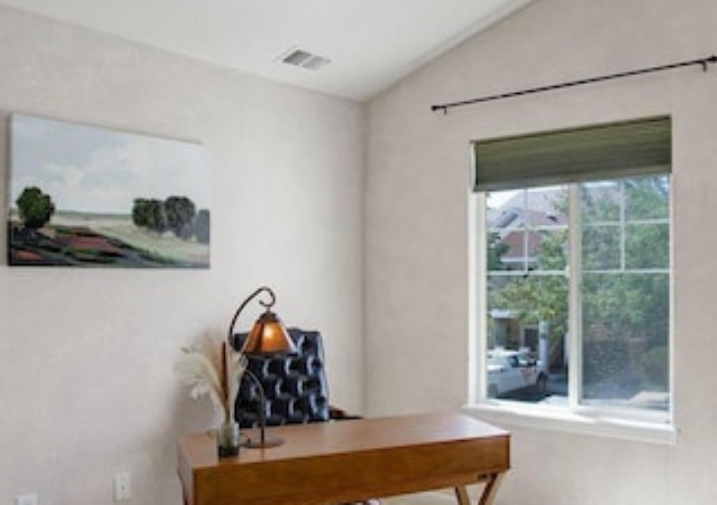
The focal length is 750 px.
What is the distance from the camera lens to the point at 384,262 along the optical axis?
4465mm

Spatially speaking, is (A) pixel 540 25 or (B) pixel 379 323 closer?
(A) pixel 540 25

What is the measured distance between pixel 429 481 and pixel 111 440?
1.59 meters

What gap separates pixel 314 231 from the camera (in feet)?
14.2

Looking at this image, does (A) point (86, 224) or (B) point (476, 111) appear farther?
(B) point (476, 111)

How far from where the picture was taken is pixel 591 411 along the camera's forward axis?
359 centimetres

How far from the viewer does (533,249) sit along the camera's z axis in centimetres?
388

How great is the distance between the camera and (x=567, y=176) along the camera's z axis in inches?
143

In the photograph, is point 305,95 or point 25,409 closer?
point 25,409

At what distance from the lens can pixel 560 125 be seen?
12.0 ft

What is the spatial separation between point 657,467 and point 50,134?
2936mm

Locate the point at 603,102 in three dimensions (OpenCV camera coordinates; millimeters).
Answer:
(1177, -723, 3501)

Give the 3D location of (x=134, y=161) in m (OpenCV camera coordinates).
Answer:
(-0.95, -0.39, 3.55)

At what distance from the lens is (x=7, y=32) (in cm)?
324

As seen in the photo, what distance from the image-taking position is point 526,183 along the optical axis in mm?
3805

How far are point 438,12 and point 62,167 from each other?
185cm

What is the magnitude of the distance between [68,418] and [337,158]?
6.48ft

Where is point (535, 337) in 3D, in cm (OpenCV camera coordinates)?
(95, 45, 388)

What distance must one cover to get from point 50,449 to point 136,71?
1657 mm

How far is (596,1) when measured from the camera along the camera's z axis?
3547mm

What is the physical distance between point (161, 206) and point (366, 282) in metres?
1.36
